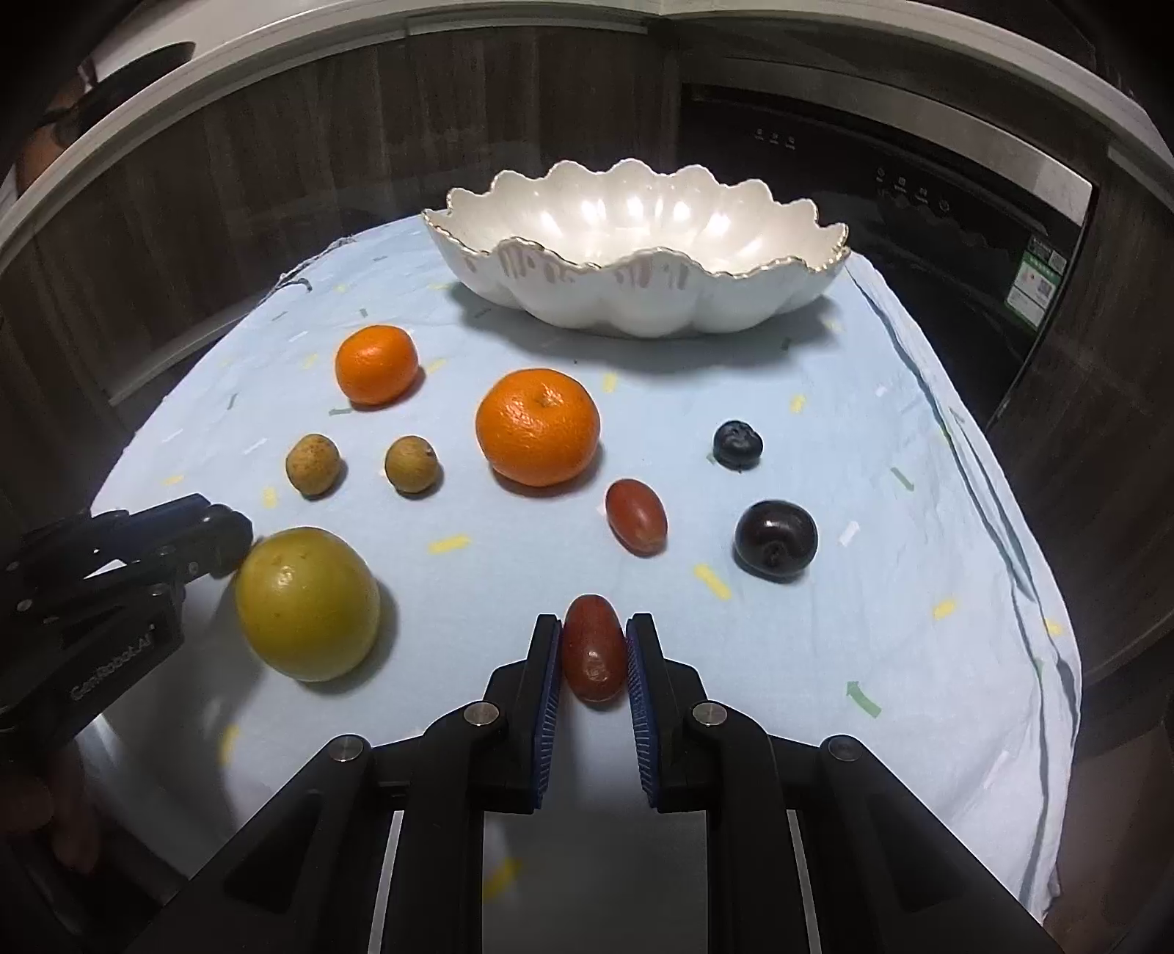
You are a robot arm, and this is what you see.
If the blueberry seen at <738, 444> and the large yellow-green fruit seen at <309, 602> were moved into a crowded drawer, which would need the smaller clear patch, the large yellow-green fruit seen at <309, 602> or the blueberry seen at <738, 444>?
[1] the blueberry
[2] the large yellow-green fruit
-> [1] the blueberry
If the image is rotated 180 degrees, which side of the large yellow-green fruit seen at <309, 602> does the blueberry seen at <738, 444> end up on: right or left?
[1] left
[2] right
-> [1] left
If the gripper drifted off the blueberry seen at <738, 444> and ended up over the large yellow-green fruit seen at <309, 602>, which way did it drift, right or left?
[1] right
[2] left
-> [2] left
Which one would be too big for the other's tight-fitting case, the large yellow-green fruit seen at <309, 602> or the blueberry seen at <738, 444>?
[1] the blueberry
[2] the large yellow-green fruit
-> [2] the large yellow-green fruit
